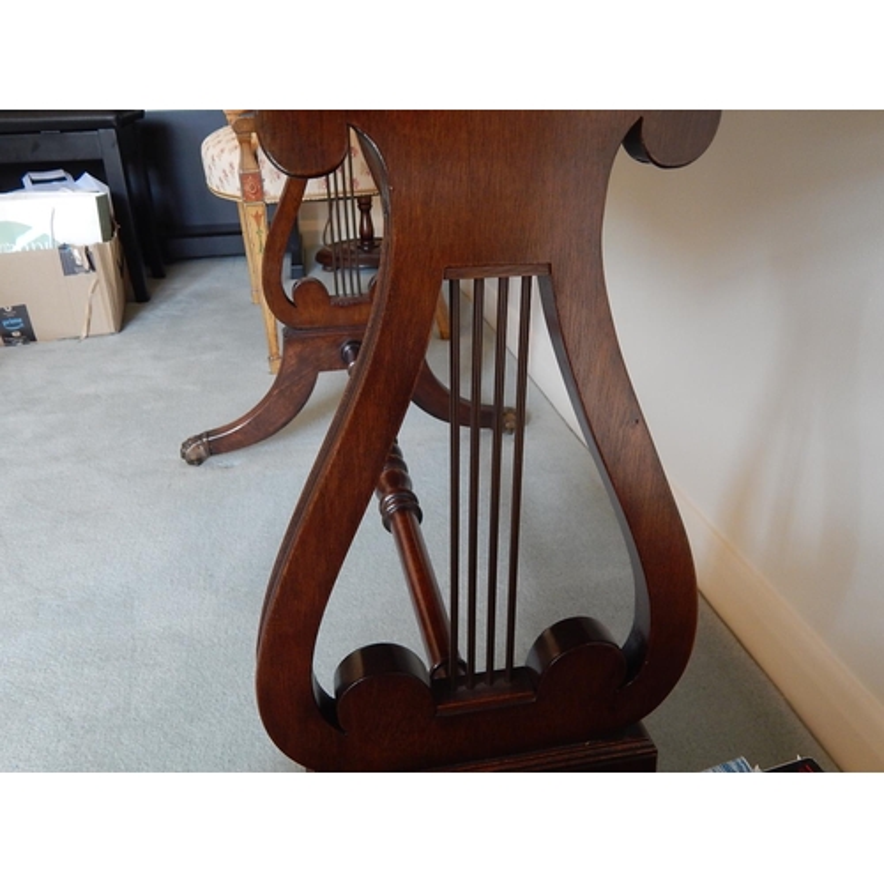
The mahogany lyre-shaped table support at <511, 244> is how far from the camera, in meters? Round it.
~0.67 m
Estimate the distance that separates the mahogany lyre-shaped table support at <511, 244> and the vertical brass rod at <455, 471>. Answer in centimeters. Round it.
~16 cm
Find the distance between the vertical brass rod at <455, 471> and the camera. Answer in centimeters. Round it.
~74 cm
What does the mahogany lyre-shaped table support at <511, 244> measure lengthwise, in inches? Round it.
~16 in
